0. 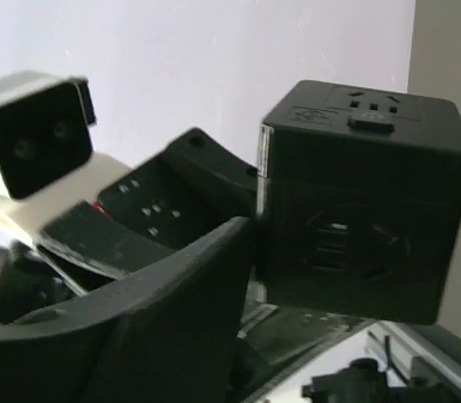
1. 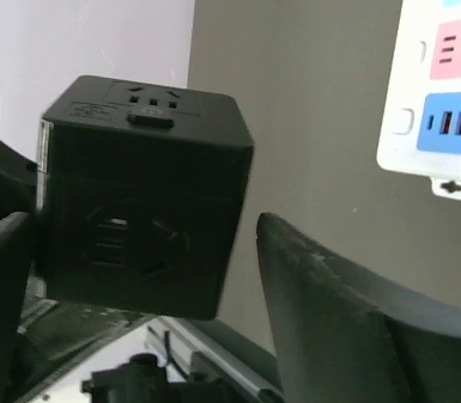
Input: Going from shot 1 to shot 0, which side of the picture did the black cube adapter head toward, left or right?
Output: right
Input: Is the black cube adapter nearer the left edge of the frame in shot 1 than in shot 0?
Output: yes
